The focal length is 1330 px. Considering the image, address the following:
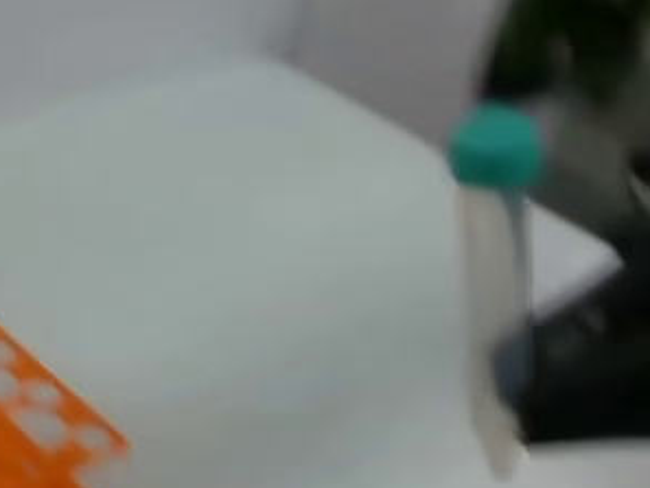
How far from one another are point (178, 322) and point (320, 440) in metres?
0.110

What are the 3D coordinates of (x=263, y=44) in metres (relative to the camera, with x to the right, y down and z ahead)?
(-0.047, -0.152, 1.020)

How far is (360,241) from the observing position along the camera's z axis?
2.743 feet

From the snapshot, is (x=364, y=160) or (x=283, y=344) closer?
(x=283, y=344)

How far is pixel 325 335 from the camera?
0.733 m

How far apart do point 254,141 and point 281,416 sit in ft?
1.015

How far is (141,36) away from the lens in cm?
91.0

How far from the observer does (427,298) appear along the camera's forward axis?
79.6 centimetres

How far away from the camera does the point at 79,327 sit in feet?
2.236

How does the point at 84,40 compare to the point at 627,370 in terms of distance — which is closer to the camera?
the point at 627,370

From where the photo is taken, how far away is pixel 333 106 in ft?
3.300

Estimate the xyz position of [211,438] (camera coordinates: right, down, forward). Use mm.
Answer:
(-54, 93, 629)

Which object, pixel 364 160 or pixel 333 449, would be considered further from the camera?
pixel 364 160

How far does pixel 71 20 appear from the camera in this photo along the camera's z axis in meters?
0.849

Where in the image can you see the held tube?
[491, 294]

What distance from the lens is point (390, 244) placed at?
0.843 metres

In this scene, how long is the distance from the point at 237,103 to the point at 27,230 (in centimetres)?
26.1

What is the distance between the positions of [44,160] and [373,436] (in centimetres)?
29.6
